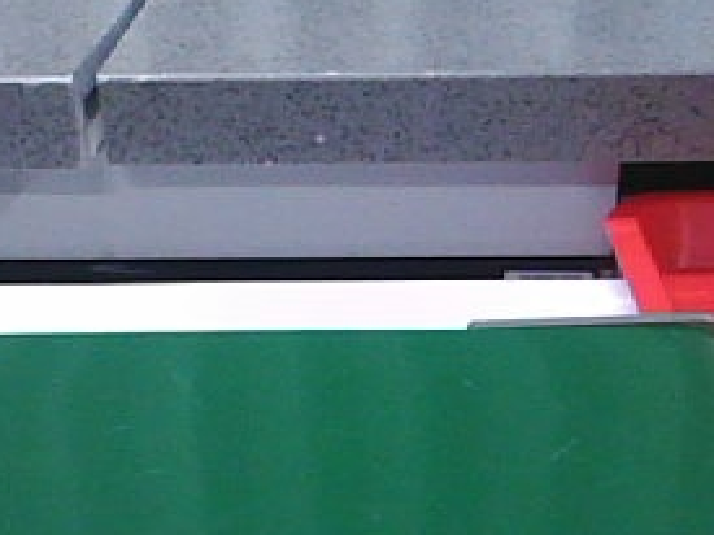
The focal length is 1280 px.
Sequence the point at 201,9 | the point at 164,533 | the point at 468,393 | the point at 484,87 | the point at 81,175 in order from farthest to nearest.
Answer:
1. the point at 201,9
2. the point at 81,175
3. the point at 484,87
4. the point at 468,393
5. the point at 164,533

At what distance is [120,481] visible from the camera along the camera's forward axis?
1.037 feet

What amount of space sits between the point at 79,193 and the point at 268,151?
0.302 ft

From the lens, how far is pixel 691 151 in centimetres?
53.0

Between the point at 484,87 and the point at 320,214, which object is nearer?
the point at 484,87

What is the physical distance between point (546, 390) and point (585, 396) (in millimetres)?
11

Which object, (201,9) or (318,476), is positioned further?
(201,9)

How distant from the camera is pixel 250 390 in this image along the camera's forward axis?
13.95 inches

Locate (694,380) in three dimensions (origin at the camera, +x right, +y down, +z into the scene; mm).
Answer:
(93, 31, 355)

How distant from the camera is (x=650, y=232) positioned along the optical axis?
55.6 centimetres

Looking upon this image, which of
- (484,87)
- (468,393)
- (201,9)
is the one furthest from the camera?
(201,9)

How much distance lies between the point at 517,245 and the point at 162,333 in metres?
0.232

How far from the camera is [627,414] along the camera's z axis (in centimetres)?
34.1

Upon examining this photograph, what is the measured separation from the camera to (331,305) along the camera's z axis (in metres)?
0.548

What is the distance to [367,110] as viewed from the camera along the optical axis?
0.527 metres

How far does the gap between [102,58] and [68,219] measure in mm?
72

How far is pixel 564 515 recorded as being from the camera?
0.302 meters

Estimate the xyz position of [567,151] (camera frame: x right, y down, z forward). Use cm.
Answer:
(8.7, -4.7, 53.2)

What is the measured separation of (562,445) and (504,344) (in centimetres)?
5.3

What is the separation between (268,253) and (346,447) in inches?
10.08

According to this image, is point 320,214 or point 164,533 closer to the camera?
point 164,533

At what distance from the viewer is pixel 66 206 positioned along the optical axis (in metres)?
0.568

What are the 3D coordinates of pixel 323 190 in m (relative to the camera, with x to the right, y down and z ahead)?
(-0.015, -0.033, 0.562)
